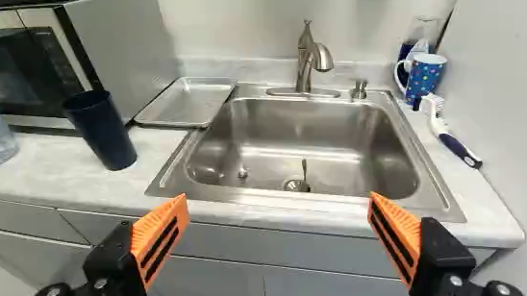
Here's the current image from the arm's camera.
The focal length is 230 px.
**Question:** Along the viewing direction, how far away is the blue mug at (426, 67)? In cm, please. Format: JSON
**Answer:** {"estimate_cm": 61}

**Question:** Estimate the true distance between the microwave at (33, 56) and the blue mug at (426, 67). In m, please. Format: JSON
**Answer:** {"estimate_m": 0.92}

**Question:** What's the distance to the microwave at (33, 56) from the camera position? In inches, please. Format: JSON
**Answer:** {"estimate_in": 18}

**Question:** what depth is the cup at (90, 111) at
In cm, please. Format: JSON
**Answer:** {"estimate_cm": 40}

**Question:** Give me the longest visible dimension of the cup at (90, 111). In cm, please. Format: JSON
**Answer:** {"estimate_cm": 17}

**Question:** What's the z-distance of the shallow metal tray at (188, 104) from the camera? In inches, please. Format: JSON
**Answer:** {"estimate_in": 28}

